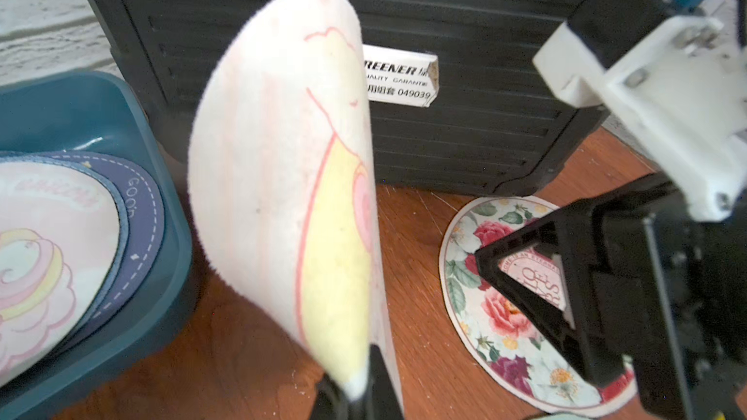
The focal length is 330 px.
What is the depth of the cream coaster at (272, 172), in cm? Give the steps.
Actual span ~ 7.0 cm
Edge pixels: (263, 7), (300, 346)
Span in the image = sqrt((300 - 263)**2 + (346 - 7)**2) = 341 px
Depth = focal length * actual span / span in the image = 330 * 7.0 / 341 = 6.8 cm
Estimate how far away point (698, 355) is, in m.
0.110
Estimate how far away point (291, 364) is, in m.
0.237
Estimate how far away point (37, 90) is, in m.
0.286
